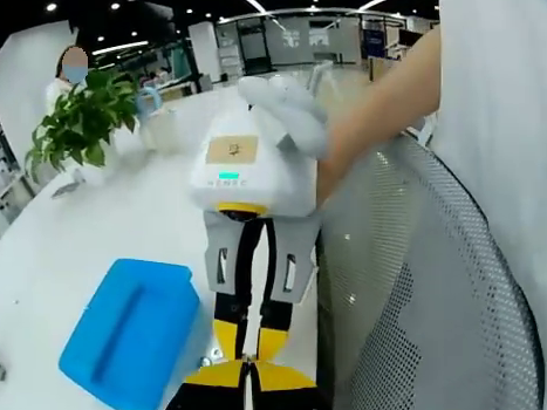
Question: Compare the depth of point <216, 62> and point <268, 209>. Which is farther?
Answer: point <216, 62>

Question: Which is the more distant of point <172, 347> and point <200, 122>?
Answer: point <200, 122>

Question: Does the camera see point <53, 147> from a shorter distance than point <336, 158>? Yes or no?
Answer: no

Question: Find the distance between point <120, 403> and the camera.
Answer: 12.9 centimeters

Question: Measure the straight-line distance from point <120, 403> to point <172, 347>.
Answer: 8.5 centimeters

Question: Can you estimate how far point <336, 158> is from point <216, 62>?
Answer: 552.2 centimeters

